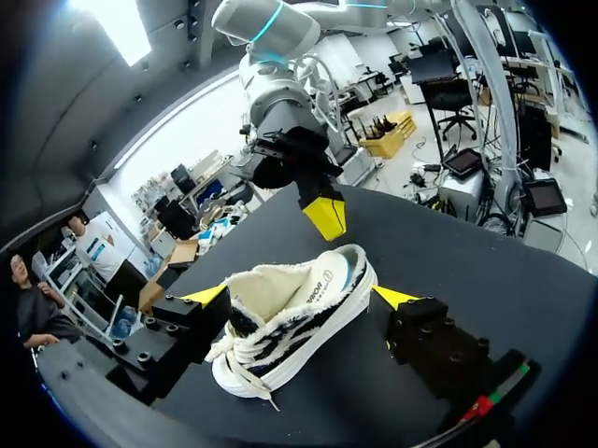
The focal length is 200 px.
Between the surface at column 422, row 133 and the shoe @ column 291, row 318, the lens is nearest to the shoe @ column 291, row 318.
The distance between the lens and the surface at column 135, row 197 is 3574 millimeters.
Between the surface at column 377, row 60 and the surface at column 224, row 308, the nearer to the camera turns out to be the surface at column 224, row 308.
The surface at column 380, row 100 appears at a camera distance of 4629 millimeters.
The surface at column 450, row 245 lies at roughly 202 millimeters from the camera.
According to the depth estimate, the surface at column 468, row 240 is 188 millimeters from the camera.
